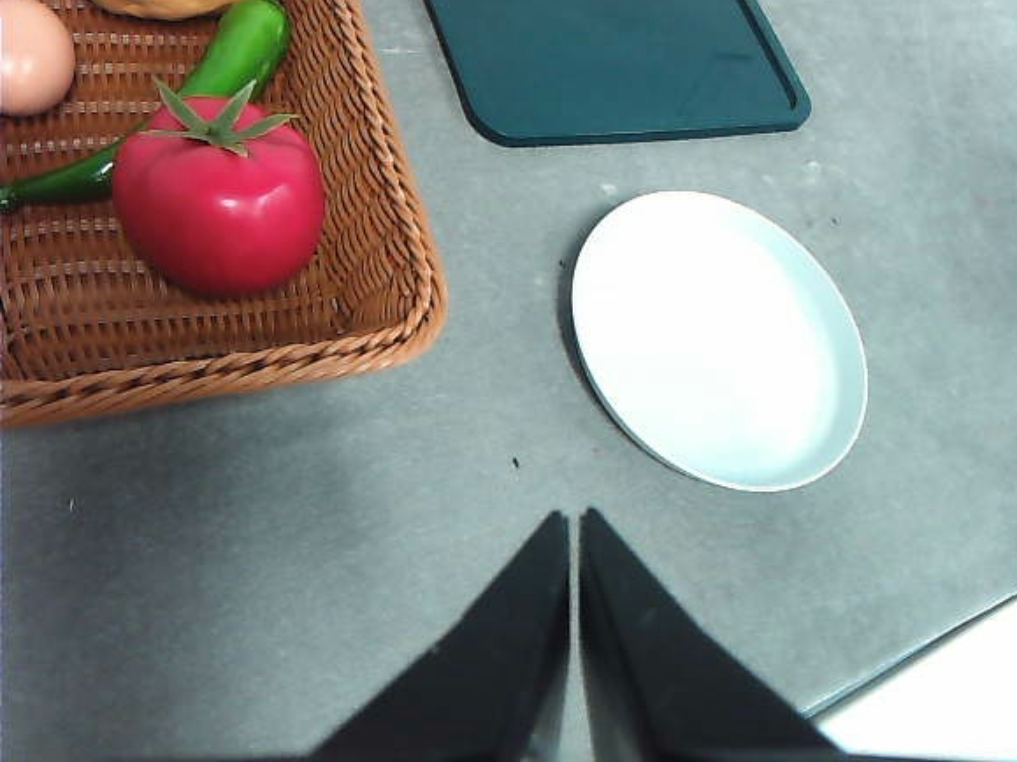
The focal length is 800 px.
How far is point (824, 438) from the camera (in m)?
0.451
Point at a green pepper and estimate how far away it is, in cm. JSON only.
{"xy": [222, 62], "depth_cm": 37.3}
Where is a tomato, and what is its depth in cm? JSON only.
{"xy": [222, 202], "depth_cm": 29.6}
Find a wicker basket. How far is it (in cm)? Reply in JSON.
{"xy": [380, 299], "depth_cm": 35.3}
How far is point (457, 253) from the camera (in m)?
0.425
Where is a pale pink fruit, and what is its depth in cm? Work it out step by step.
Position in the image: (34, 53)
Edge pixels: (37, 0), (37, 113)
Span in pixels = 113 - 0 = 113 px
Physical span ≈ 4.8 cm
Distance from the camera = focal length * physical span / span in pixels = 800 * 4.8 / 113 = 34.0 cm
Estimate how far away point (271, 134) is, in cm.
32.2
